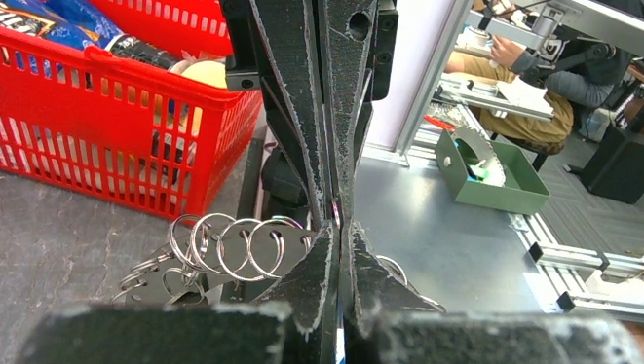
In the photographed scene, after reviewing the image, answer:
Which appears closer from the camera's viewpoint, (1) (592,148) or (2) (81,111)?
(2) (81,111)

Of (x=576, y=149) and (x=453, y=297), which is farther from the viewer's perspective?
(x=576, y=149)

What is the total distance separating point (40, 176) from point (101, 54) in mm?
255

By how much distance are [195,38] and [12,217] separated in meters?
0.384

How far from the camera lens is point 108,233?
0.573 m

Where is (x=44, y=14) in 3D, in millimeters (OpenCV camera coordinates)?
(-397, -242, 619)

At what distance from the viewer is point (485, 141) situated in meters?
0.937

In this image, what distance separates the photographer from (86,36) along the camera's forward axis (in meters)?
0.632

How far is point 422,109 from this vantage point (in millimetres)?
863

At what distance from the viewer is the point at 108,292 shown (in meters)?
0.505

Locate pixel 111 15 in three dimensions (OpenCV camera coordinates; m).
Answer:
(-0.359, -0.287, 0.734)

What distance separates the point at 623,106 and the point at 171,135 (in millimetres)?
4100

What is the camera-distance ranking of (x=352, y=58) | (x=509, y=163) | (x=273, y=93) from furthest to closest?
(x=509, y=163), (x=273, y=93), (x=352, y=58)

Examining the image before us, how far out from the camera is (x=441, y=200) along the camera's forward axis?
829 millimetres

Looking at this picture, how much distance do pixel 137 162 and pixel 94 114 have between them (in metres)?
0.075

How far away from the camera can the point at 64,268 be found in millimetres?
516

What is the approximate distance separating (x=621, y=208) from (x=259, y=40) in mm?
3309

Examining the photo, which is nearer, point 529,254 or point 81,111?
point 81,111

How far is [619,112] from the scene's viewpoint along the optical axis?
11.293ft

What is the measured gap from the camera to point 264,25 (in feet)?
0.463

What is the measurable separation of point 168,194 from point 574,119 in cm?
152.7

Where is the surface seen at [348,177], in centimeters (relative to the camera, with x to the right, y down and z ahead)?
(1.0, -0.2, 15.4)

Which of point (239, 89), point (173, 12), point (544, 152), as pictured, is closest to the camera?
point (239, 89)
